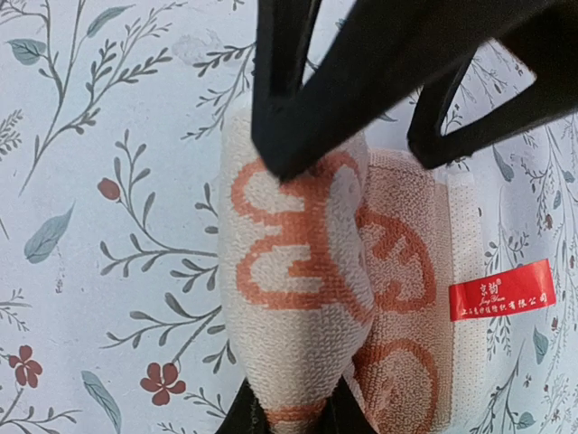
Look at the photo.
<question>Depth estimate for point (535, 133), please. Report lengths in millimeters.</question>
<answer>Close to 181 millimeters.</answer>
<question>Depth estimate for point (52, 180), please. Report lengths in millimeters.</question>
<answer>Close to 99 millimeters.</answer>
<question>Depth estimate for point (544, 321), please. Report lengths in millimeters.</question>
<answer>Close to 158 millimeters.</answer>
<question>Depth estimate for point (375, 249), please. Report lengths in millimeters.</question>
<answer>Close to 113 millimeters.</answer>
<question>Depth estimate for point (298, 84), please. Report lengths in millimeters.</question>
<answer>Close to 65 millimeters.</answer>
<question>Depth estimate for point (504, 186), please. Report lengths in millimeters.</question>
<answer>Close to 160 millimeters.</answer>
